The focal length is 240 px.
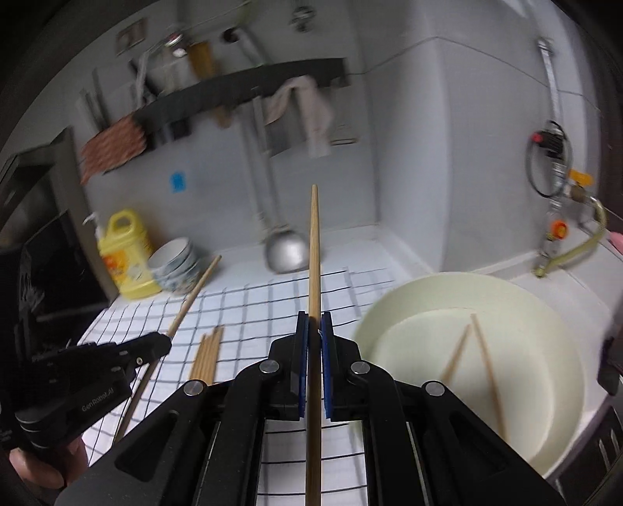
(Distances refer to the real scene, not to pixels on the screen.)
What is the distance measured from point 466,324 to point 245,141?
50.3 cm

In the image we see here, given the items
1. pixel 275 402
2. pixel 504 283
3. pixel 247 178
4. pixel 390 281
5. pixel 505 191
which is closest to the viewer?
pixel 275 402

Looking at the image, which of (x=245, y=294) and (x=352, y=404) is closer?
(x=352, y=404)

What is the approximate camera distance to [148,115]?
314mm

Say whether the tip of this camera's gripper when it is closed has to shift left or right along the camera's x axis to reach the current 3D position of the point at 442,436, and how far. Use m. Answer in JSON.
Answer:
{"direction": "right", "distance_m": 0.032}

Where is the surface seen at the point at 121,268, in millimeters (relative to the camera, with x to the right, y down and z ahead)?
(-450, 8, 430)

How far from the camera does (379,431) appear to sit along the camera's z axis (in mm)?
48

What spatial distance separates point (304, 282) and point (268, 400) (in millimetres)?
362

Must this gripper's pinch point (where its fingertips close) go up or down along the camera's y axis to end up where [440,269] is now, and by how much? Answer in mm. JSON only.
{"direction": "up", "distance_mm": 30}

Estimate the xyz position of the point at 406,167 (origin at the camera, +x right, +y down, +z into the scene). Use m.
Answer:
(0.160, -0.168, 0.364)

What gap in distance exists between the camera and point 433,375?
226 mm

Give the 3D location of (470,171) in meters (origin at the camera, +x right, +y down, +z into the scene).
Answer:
(0.211, -0.127, 0.251)

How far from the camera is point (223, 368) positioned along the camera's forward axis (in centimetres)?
30.1

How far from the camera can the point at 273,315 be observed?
384mm

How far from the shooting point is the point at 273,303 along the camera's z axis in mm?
403

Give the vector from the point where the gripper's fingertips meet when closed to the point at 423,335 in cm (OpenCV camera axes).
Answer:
(14.1, 5.3, 14.6)

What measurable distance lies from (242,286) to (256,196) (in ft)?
0.635

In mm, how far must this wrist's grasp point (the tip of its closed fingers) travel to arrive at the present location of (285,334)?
232

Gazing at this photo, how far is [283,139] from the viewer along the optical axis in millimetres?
409

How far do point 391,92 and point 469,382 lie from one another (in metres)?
0.451

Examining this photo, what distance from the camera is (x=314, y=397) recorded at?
9.6 cm

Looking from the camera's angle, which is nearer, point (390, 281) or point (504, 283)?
point (504, 283)

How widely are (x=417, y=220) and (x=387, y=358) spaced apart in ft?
0.774

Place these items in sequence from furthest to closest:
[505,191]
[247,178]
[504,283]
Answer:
[247,178]
[505,191]
[504,283]

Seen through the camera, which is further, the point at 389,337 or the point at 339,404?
the point at 389,337

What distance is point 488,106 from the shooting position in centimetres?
20.3

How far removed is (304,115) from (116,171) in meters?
0.461
